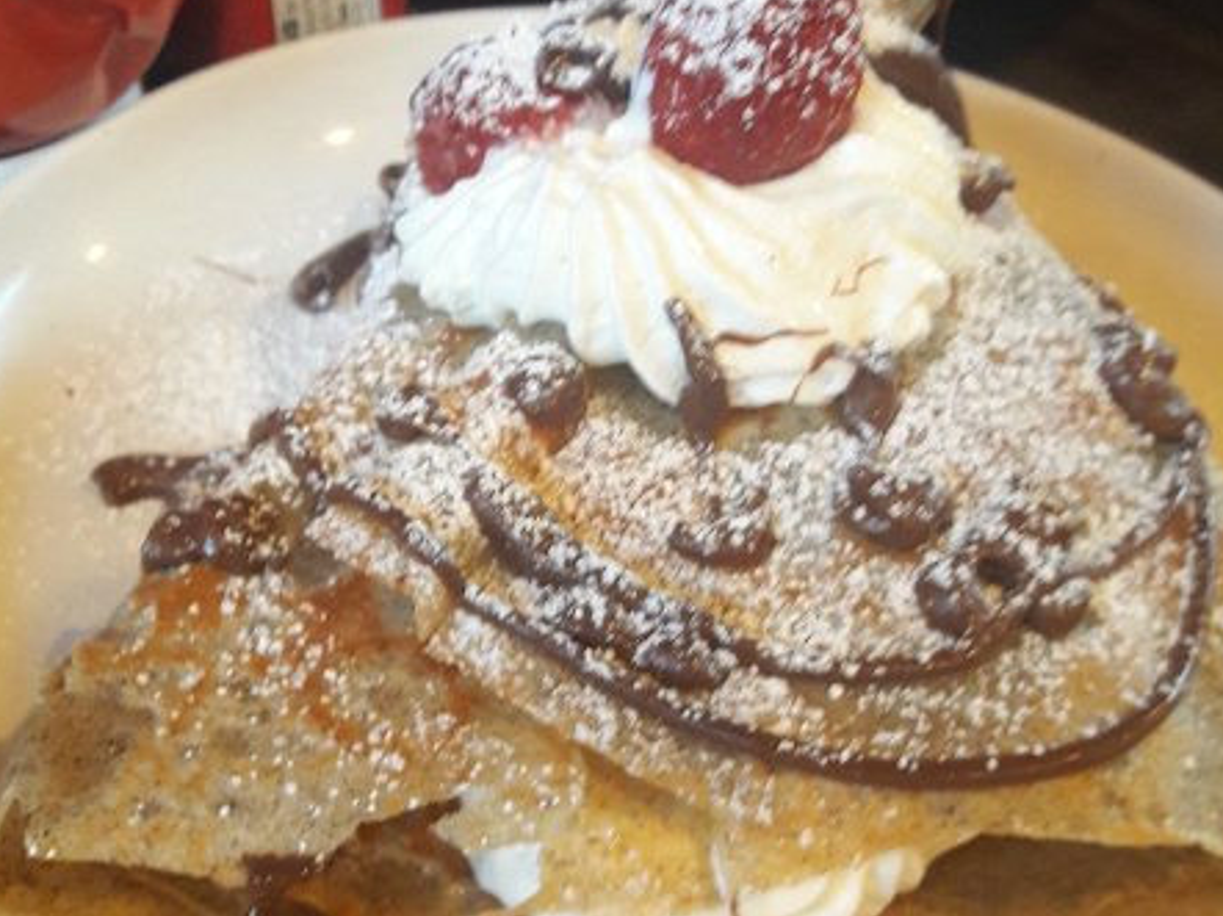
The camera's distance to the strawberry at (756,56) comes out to 32.6 cm.
